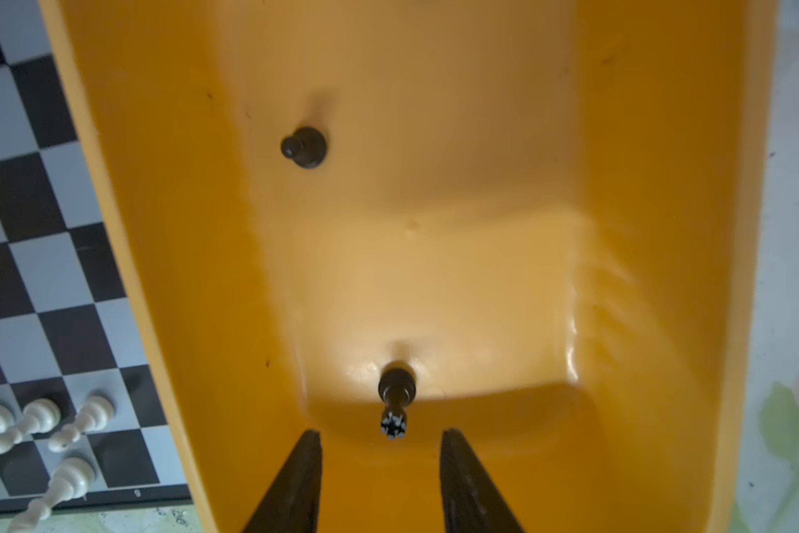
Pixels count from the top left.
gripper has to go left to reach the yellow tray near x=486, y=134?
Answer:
No
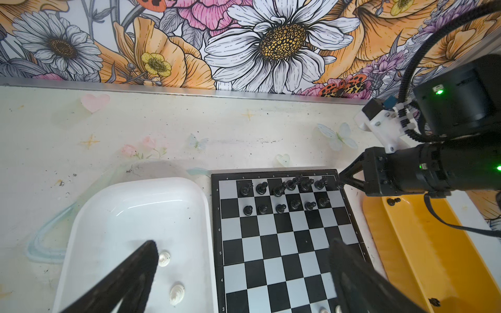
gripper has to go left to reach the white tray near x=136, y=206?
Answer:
Yes
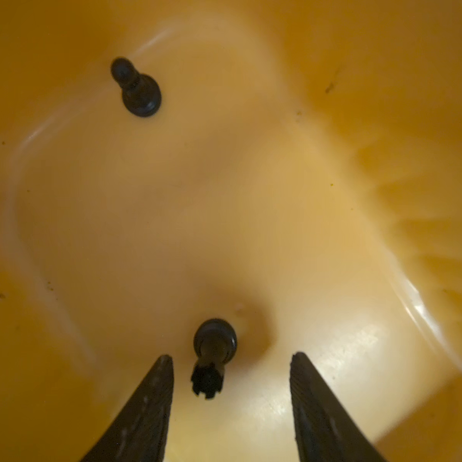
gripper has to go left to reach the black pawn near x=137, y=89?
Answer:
Yes
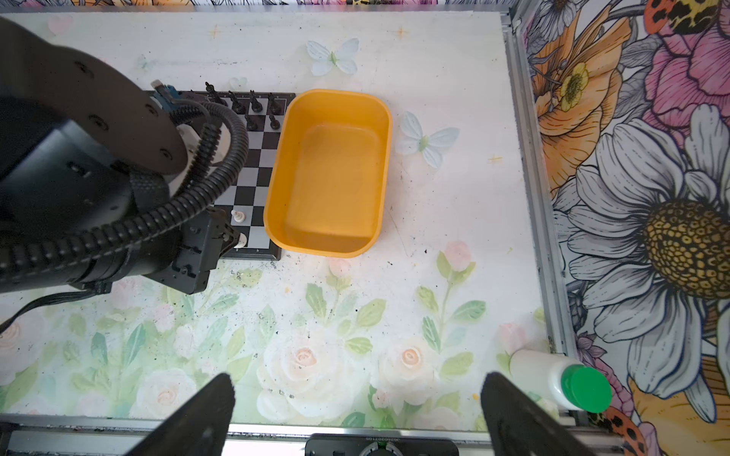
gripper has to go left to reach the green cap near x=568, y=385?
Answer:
No
